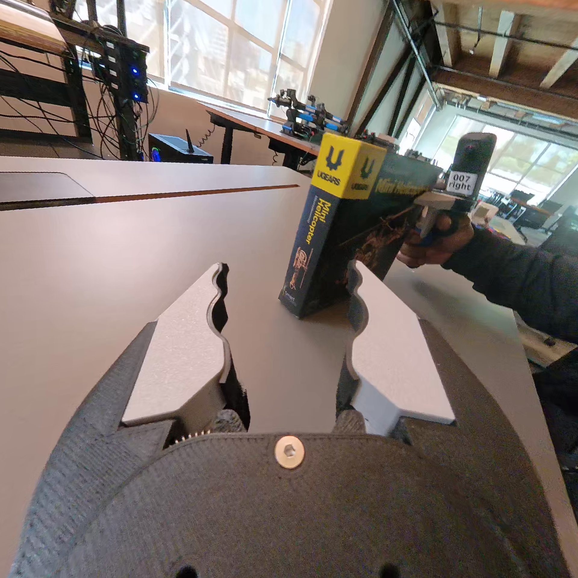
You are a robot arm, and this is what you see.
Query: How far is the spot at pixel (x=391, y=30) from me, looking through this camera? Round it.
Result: approx. 4.48 meters
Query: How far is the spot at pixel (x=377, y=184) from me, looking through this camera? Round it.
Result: approx. 0.22 meters
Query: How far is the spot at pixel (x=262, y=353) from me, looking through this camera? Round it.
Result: approx. 0.22 meters
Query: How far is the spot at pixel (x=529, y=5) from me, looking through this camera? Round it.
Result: approx. 3.04 meters
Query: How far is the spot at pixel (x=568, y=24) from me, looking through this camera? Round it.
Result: approx. 3.65 meters
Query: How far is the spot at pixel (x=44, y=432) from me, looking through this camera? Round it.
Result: approx. 0.13 meters
